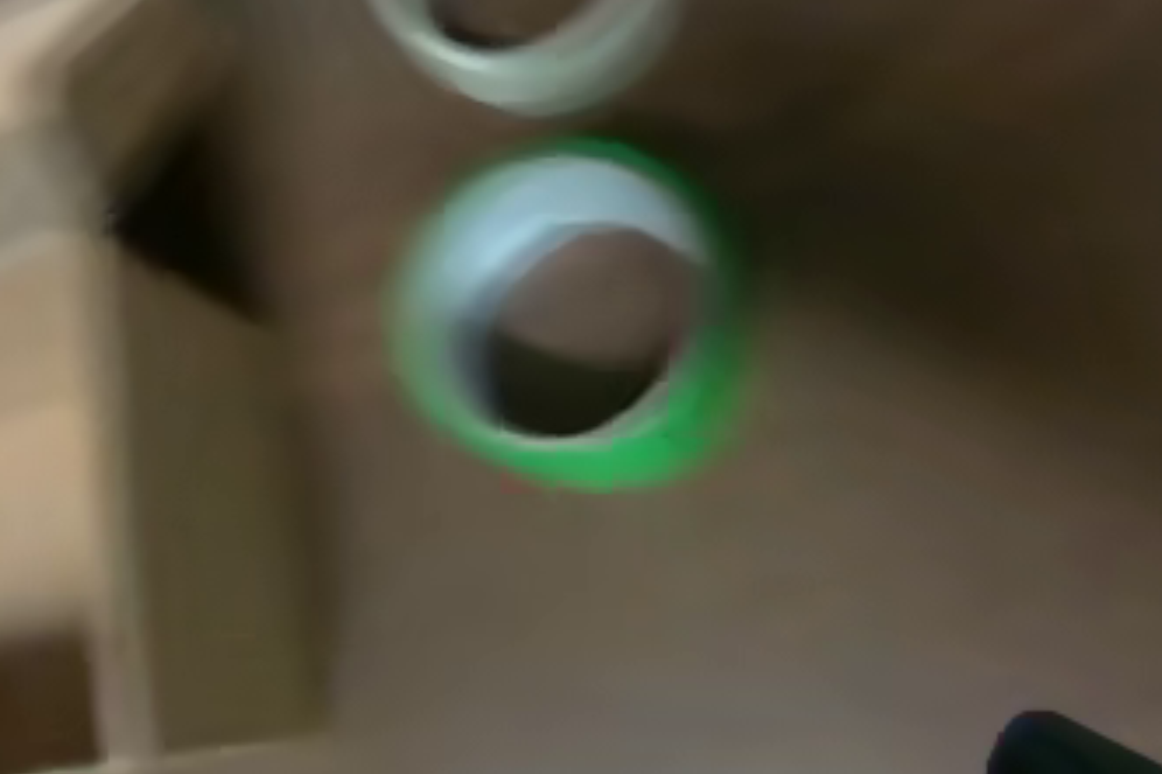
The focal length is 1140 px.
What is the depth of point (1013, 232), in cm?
30.7
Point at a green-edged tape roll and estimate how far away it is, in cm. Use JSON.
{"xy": [572, 187], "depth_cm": 32.0}
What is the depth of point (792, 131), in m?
0.33
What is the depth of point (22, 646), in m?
0.39
